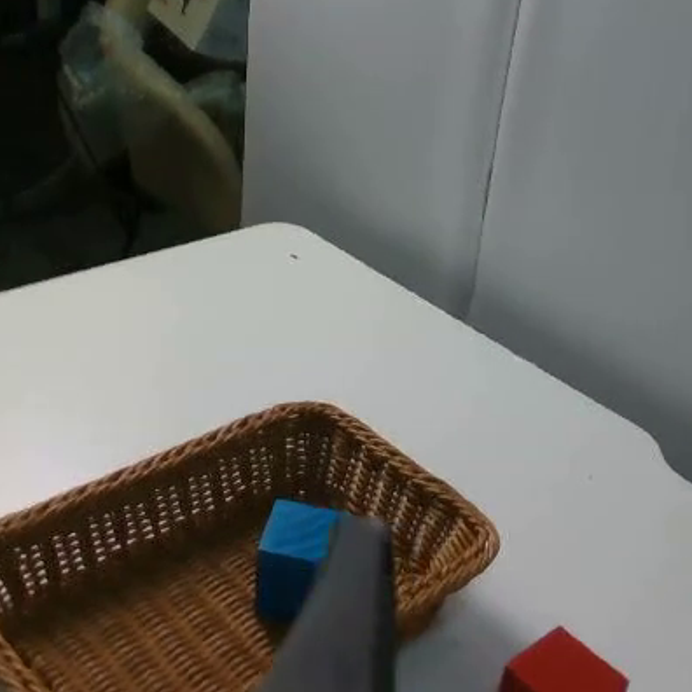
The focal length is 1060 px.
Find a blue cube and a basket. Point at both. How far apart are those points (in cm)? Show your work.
Blue cube: at (296, 540), depth ~ 63.6 cm
Basket: at (109, 591), depth ~ 66.8 cm
Offset in the image plane ~ 12.3 cm
Depth offset = 66.8 - 63.6 = 3.2 cm
Straight-line distance = sqrt(offset in the image plane**2 + depth offset**2) = sqrt(12.3**2 + 3.2**2) = 12.7 cm
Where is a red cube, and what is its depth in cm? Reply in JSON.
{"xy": [556, 666], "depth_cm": 58.6}
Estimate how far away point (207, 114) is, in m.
2.154
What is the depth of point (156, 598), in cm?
66.5
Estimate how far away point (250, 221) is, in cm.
138.6
